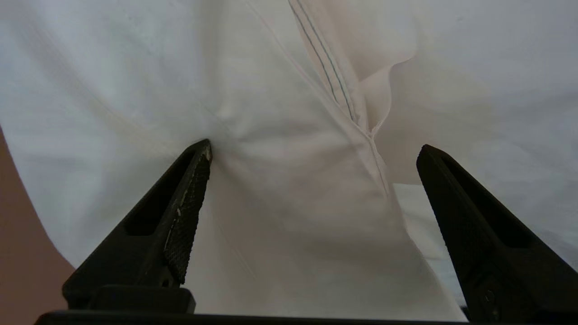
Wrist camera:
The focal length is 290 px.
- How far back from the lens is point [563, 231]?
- 16.5 cm from the camera.
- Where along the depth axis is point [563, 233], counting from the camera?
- Estimated at 16.5 cm.
